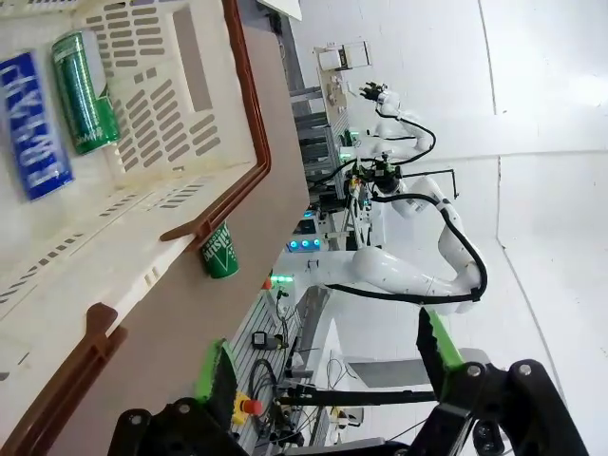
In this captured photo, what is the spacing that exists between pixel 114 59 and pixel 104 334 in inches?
12.70

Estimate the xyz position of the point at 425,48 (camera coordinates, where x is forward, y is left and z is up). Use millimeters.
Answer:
(2826, -1209, 1788)

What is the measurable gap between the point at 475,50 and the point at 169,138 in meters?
3.408

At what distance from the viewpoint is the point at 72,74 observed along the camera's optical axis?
0.273 meters

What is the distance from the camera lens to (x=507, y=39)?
2.522 metres

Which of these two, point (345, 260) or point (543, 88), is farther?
point (543, 88)

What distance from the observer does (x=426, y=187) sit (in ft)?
3.420

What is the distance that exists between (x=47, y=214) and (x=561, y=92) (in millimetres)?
3980

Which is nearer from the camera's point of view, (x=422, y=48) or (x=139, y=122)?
(x=139, y=122)

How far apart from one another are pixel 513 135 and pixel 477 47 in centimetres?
96.0

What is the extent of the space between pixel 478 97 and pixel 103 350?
11.853ft

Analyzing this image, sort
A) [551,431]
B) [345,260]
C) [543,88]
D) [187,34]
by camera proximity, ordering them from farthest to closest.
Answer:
[543,88] > [345,260] > [187,34] > [551,431]

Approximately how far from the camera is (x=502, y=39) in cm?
253.9

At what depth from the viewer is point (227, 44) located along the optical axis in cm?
29.2

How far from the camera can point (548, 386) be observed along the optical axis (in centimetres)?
8.2

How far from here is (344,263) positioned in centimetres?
96.6

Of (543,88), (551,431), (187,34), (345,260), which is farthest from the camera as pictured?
(543,88)

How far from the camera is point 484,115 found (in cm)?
296.0

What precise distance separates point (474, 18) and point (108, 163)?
3.498 m

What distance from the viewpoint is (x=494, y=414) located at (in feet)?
0.291

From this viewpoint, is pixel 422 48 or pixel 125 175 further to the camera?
pixel 422 48

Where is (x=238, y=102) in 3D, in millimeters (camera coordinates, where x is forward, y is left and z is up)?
(319, 59, 131)

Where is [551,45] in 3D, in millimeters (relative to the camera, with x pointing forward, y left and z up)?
(2376, -2510, 1891)
